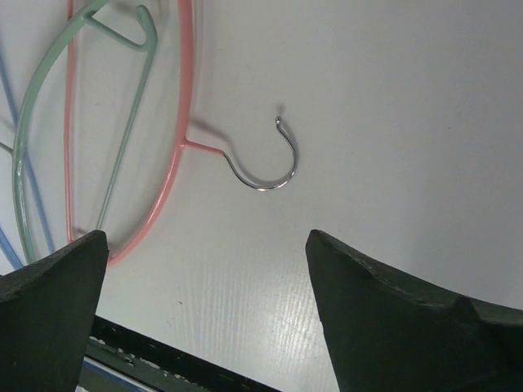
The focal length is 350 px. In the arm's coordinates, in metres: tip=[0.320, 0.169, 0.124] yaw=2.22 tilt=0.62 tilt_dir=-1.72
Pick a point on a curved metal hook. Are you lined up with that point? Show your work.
Curved metal hook: at (259, 187)
Going straight down, the gripper lands at: (280, 154)
Offset right in the image ≈ -0.014 m
Offset up in the image ≈ -0.026 m
Image right, in the arm's axes = (cos(yaw), sin(yaw)) = (cos(2.22), sin(2.22)) = (-0.605, 0.797)
Image up, in the arm's axes = (-sin(yaw), cos(yaw)) = (-0.797, -0.605)
Move = offset right × image right + offset up × image up = -0.014 × (-0.605, 0.797) + (-0.026) × (-0.797, -0.605) = (0.029, 0.005) m
New position = tip + move = (0.320, 0.169) + (0.029, 0.005) = (0.349, 0.174) m
Length of the move = √(0.029² + 0.005²) = 0.029 m
Lined up (within 0.02 m)? 0.029 ≥ 0.02, so no
